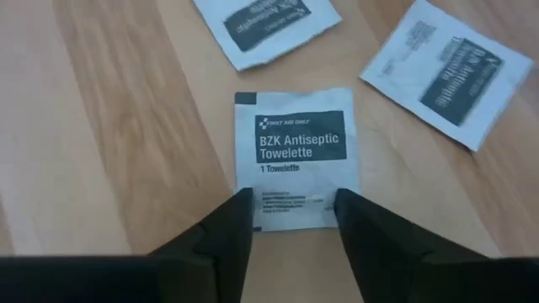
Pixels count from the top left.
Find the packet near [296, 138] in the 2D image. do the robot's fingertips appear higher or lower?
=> The robot's fingertips are lower in the 2D image.
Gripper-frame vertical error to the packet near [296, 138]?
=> It's 2.2 centimetres up in the gripper's frame.
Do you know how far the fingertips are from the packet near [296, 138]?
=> I estimate 2.4 centimetres.
